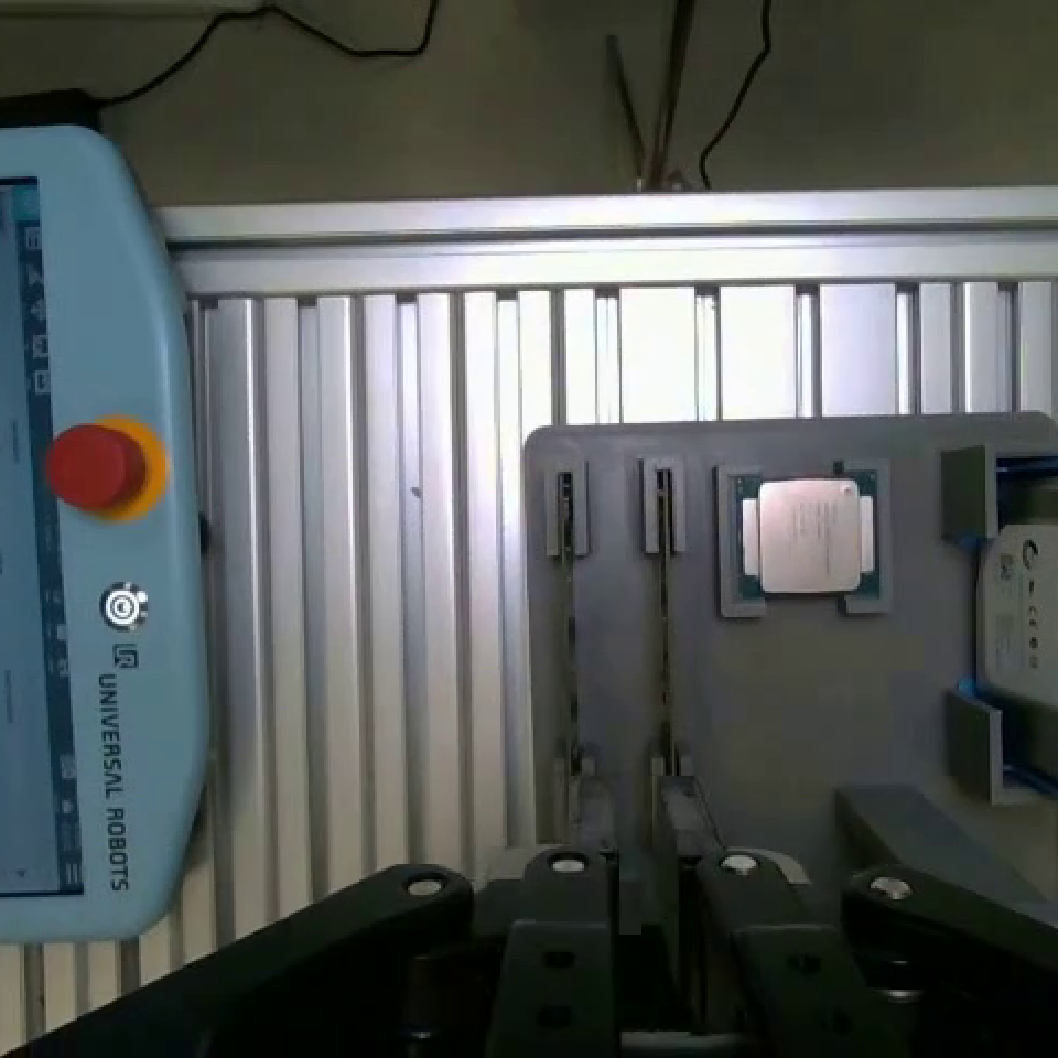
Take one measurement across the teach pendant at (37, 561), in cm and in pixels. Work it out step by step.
True span ≈ 29.6 cm
Opposite edges: (37, 126), (37, 942)
Apparent span = 942 − 126 = 816 px
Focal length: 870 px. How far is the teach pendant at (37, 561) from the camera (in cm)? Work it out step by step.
Distance from the camera = focal length × true span ÷ apparent span = 870 × 29.6 ÷ 816 = 31.6 cm
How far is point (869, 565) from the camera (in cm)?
32.4
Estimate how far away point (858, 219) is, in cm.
34.2
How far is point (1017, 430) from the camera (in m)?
0.336
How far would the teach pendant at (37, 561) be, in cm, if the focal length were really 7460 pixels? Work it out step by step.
Distance from the camera = focal length × true span ÷ apparent span = 7460 × 29.6 ÷ 816 = 270.6 cm
